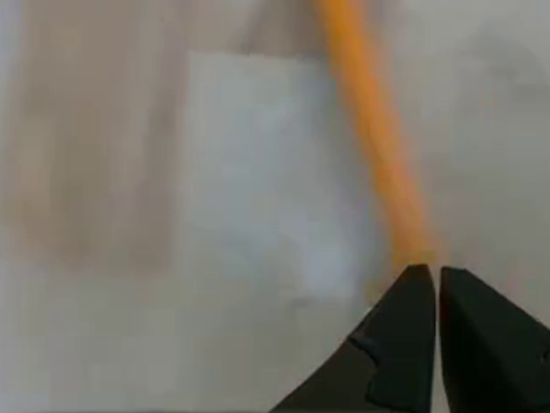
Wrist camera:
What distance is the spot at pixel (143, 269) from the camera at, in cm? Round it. 13 cm
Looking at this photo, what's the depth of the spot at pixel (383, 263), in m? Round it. 0.12 m
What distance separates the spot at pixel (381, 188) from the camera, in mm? 118 mm
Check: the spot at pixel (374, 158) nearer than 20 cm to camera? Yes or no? yes
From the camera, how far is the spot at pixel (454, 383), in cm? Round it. 9 cm
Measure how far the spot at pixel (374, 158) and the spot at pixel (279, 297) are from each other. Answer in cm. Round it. 3 cm
